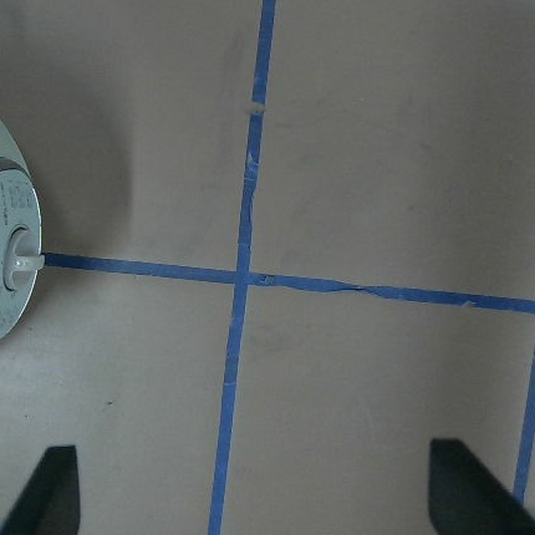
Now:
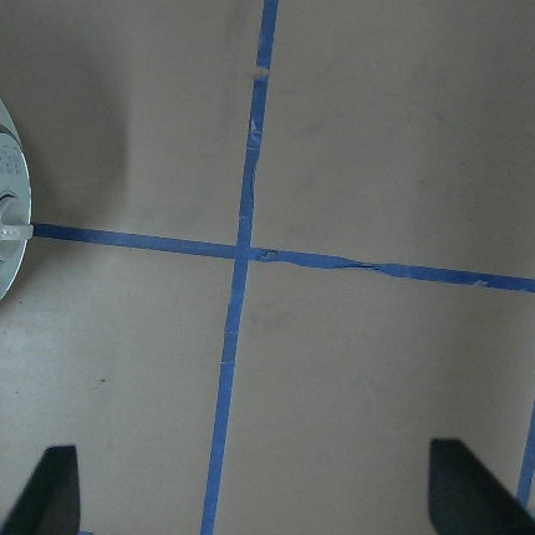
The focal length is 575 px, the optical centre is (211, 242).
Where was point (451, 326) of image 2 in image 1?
[442, 345]
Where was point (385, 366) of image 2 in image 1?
[380, 384]
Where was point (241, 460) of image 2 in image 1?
[244, 479]
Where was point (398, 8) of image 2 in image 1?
[384, 46]
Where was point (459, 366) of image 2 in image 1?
[451, 383]
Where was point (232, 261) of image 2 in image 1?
[232, 286]
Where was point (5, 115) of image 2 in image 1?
[17, 152]
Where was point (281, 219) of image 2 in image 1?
[278, 245]
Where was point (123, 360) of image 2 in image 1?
[129, 383]
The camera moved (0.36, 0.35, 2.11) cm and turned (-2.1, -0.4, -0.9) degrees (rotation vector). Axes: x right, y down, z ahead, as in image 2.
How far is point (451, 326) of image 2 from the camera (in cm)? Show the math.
Match in image 1: (442, 345)
Lens distortion: small
With the camera's turn undone = (442, 345) rotated by (2.1, 0.4, 0.9) degrees = (444, 327)
Shift in x = 444 − 451 = -7 px, too small to triangulate
Depth by eye ≈ 42.6 cm
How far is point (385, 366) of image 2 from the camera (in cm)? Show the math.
Match in image 1: (380, 384)
Lens distortion: small
With the camera's turn undone = (380, 384) rotated by (2.1, 0.4, 0.9) degrees = (381, 365)
Shift in x = 381 − 385 = -4 px, too small to triangulate
Depth by eye ≈ 43.0 cm
